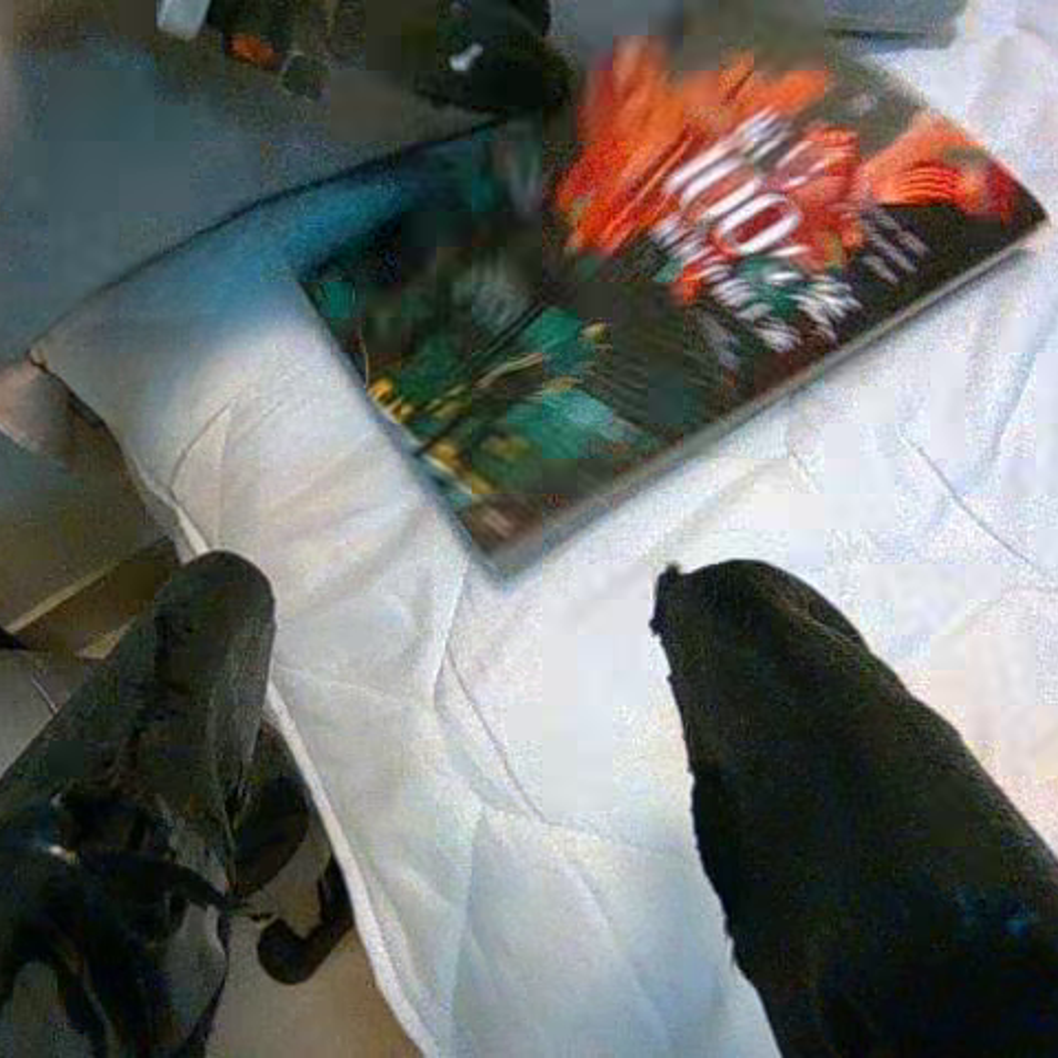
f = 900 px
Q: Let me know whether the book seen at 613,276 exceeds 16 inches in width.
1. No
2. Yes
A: 1
